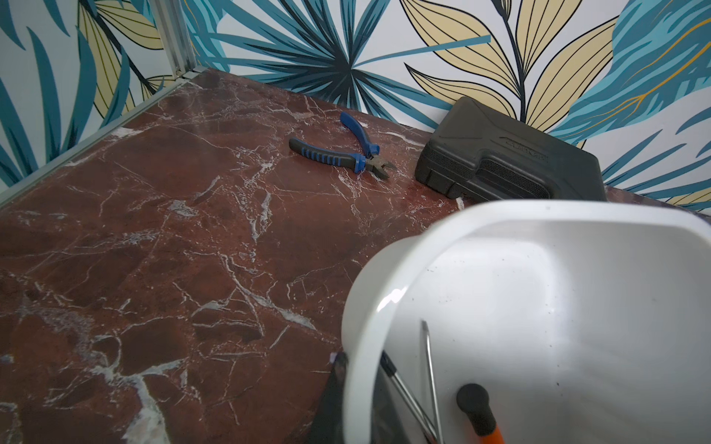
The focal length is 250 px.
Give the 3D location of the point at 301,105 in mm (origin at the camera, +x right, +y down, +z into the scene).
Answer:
(-93, -186, 431)

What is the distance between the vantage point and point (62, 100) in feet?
1.061

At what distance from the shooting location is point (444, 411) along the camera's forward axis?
14.6 cm

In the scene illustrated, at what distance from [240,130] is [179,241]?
18.4 cm

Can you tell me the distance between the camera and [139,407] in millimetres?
168

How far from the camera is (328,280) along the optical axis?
24.7 centimetres

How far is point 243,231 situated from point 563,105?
528 mm

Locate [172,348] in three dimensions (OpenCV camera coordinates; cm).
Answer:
(-14.0, 9.2, 19.1)

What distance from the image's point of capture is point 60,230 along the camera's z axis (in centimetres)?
22.9

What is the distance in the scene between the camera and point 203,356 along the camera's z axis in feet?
0.628

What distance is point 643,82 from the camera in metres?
0.379

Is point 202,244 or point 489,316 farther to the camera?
point 202,244

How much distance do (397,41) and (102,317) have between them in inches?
18.76

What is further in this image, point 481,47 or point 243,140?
point 481,47

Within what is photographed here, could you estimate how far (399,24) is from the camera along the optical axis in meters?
0.385

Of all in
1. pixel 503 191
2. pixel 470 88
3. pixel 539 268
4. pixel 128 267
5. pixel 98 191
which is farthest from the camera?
pixel 470 88

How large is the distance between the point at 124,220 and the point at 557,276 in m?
0.360

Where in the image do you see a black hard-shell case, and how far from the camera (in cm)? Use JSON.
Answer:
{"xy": [507, 160], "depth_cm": 32.4}
